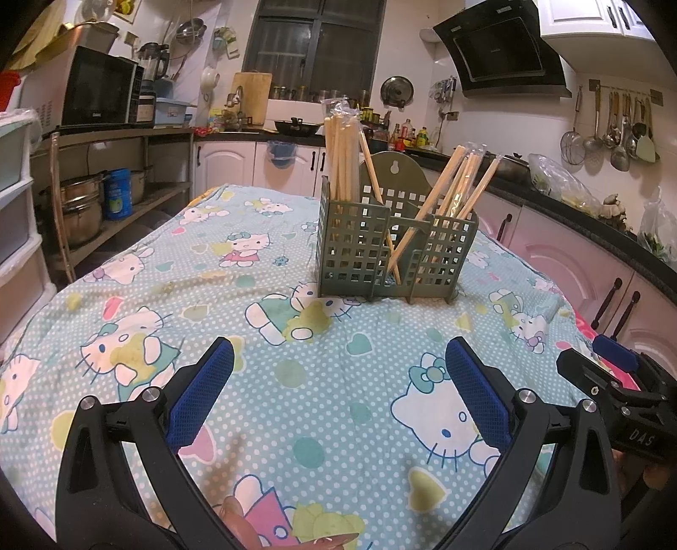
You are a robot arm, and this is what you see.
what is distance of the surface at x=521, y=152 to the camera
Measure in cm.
The surface at x=521, y=152 sits about 104.9 centimetres away.
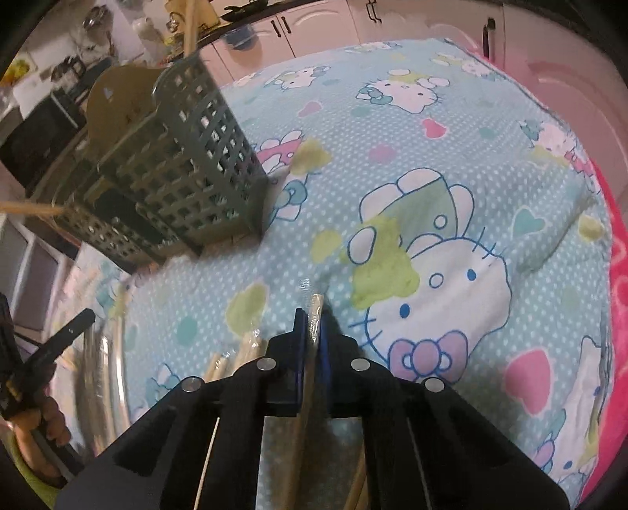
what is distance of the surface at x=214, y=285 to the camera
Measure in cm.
The surface at x=214, y=285 sits about 15.5 centimetres away.
